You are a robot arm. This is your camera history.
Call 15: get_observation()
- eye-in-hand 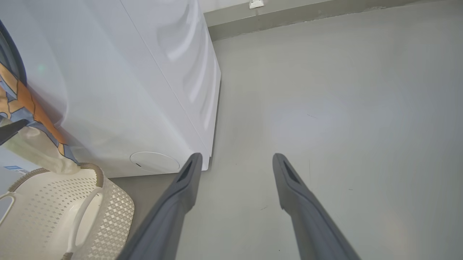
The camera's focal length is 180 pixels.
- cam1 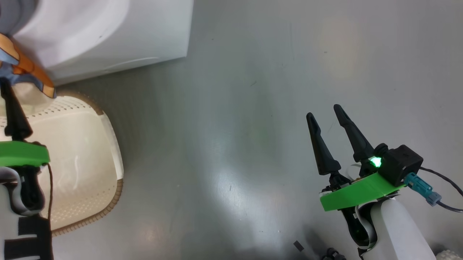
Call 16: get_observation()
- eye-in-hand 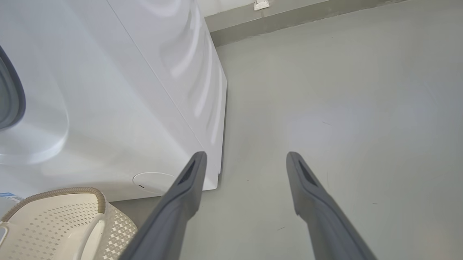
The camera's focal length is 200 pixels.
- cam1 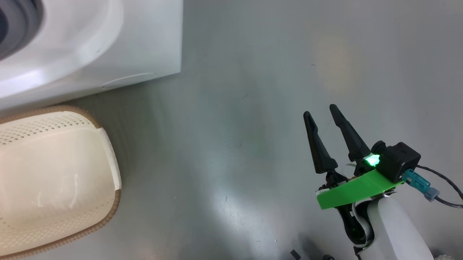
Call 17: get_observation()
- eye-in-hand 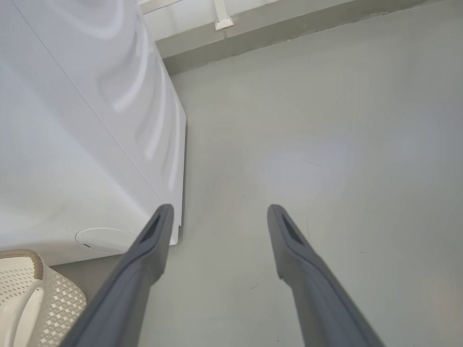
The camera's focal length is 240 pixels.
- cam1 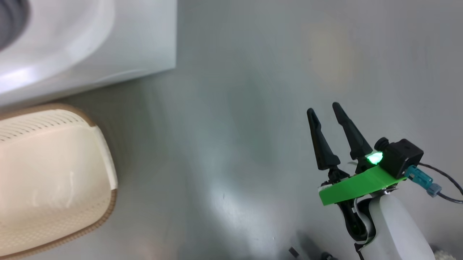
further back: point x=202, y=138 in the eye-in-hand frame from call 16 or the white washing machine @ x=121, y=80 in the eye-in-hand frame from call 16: point x=202, y=138 in the eye-in-hand frame from call 16
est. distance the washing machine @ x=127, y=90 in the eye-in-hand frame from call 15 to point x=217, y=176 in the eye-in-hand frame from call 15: 268 mm
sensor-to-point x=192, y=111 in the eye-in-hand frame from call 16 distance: 367 mm
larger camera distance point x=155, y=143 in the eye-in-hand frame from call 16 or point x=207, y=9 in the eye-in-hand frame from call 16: point x=207, y=9 in the eye-in-hand frame from call 16
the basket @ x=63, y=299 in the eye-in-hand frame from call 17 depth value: 337 mm
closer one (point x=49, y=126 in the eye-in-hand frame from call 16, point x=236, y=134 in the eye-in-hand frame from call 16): point x=49, y=126 in the eye-in-hand frame from call 16
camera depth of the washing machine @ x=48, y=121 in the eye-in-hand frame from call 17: 198 mm
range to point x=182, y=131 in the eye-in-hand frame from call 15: 310 mm
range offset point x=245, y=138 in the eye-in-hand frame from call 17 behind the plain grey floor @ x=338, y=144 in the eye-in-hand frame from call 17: 79 mm
